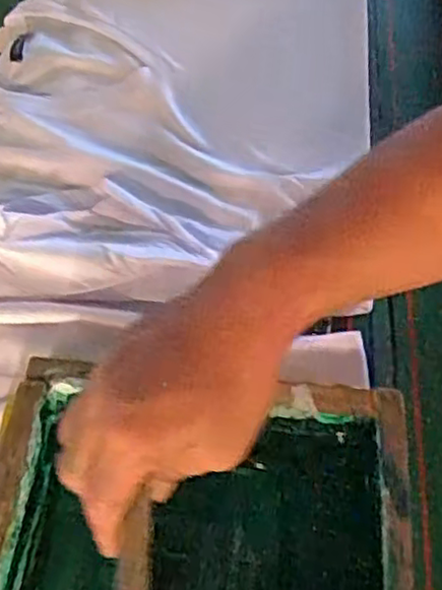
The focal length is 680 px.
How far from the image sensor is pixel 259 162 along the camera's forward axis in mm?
615

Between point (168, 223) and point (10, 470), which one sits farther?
point (168, 223)

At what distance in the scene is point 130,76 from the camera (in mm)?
676

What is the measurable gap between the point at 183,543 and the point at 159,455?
150 millimetres

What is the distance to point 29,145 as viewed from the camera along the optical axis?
631 mm

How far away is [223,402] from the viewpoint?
13.57 inches

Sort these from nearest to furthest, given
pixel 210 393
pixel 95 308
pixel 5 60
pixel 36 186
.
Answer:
pixel 210 393
pixel 95 308
pixel 36 186
pixel 5 60

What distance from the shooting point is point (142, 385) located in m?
0.345

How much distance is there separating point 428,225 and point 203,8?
1.586 feet

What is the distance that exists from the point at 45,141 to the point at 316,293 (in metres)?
0.382

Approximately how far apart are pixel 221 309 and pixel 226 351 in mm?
22

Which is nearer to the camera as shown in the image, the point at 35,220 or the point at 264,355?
the point at 264,355

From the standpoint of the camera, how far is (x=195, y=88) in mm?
674

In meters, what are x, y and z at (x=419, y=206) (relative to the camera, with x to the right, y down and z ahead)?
(0.103, -0.047, 0.354)

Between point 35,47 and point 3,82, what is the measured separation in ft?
0.190

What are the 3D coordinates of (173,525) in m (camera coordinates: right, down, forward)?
(-0.032, 0.150, 0.478)

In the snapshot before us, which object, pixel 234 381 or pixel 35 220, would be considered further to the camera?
pixel 35 220

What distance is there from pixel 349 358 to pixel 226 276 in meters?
0.189

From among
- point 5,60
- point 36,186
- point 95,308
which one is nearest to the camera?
point 95,308

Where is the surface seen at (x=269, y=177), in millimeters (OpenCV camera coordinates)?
(44, -107, 605)

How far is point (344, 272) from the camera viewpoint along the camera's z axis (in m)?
0.352

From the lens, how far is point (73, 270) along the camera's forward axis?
0.549m

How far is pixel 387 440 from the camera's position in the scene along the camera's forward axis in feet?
1.505
